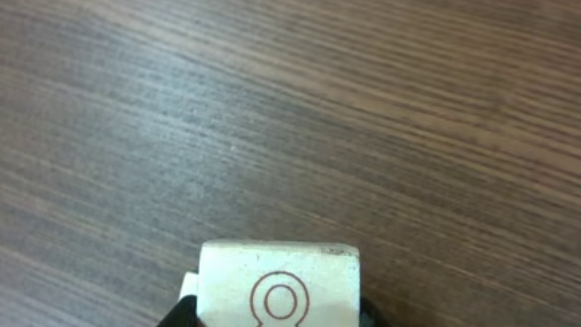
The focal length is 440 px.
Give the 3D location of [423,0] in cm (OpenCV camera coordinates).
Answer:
(4.9, -5.9, 15.9)

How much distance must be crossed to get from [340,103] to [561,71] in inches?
2.92

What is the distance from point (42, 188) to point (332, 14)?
0.428ft

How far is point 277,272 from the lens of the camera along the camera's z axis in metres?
0.083

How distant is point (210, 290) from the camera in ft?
0.269

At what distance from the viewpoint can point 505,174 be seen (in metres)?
0.143

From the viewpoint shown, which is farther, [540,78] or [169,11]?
[169,11]

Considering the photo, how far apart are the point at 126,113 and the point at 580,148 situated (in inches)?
6.29

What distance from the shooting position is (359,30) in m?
0.160

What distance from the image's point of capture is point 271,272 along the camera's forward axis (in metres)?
0.083

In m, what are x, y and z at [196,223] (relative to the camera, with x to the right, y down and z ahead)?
(-0.034, 0.021, 0.155)

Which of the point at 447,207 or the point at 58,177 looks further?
the point at 58,177

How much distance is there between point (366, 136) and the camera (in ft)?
0.500

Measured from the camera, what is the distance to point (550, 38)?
0.492 feet

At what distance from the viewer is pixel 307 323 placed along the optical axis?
0.082 metres

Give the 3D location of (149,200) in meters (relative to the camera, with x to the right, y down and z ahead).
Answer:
(-0.052, 0.014, 0.159)

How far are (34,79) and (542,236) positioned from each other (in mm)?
198

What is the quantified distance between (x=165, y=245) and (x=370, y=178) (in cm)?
7.6

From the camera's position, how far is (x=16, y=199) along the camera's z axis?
166 millimetres

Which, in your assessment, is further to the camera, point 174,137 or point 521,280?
point 174,137
